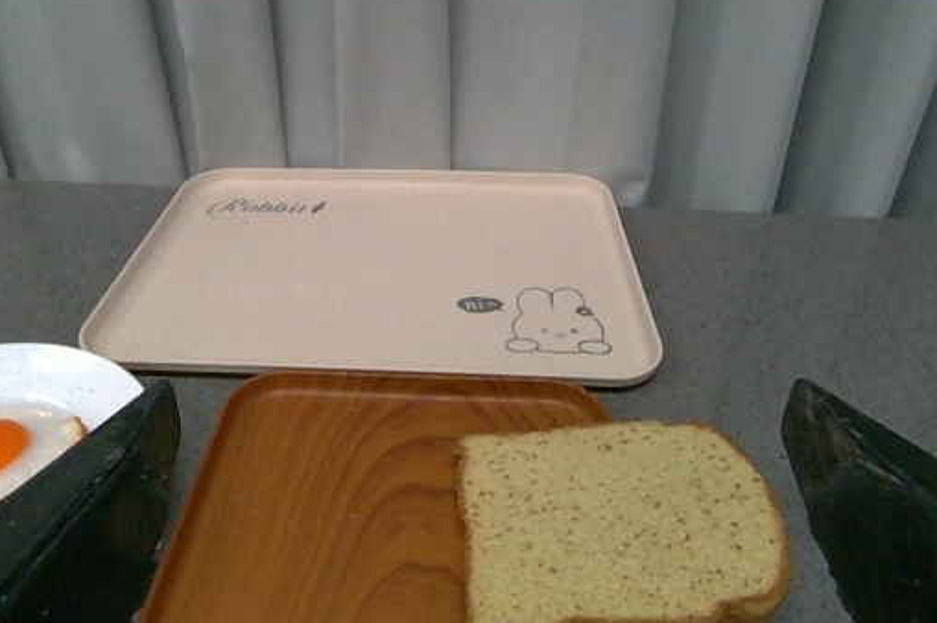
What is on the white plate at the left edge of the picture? It looks like a fried egg with an orange yolk.
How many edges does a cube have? Twelve edges
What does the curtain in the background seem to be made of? Grey fabric
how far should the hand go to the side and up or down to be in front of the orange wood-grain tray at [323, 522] left 5.0 centimeters, then down 24.1 centimeters
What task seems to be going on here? The gripper seems to be picking up or placing a slice of bread at the brown tray.
